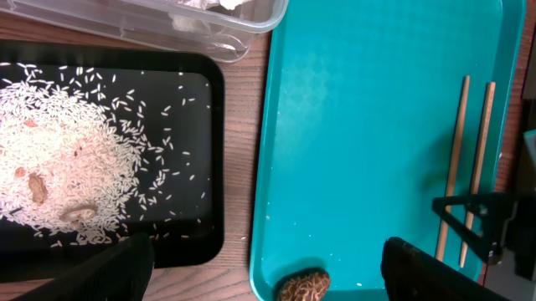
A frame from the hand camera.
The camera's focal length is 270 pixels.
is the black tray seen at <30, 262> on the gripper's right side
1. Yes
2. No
2
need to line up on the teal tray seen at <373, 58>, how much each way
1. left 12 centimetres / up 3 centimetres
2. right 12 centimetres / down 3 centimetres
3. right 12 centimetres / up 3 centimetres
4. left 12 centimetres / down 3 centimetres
3
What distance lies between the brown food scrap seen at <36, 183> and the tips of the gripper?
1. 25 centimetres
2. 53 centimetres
1
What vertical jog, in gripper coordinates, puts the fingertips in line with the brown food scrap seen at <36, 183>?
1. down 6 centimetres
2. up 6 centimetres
1
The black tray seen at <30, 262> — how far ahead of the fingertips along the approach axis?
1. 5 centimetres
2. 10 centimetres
2
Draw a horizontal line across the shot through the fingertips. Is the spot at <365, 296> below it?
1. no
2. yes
2
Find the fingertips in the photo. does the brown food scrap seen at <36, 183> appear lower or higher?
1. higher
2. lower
1
